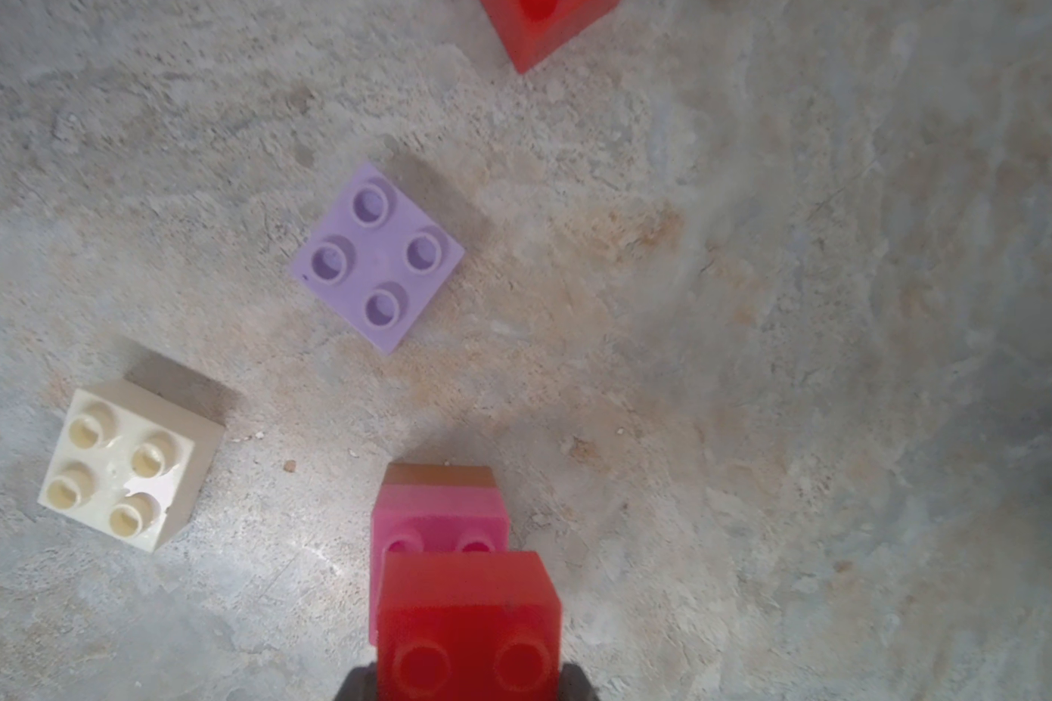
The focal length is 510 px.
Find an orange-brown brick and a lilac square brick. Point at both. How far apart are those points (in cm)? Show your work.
Orange-brown brick: at (439, 476), depth ≈ 14.4 cm
Lilac square brick: at (379, 255), depth ≈ 12.6 cm
Gap across the image ≈ 5.5 cm
Depth gap = 14.4 - 12.6 = 1.8 cm
Straight-line distance = √(gap across the image² + depth gap²) = √(5.5² + 1.8²) = 5.8 cm
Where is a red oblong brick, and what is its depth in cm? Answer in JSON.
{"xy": [468, 671], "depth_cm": 8.3}
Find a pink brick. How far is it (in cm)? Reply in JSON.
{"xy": [436, 521], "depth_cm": 12.2}
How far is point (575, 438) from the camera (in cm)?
15.4
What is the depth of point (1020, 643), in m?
0.170
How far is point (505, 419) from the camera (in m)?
0.152
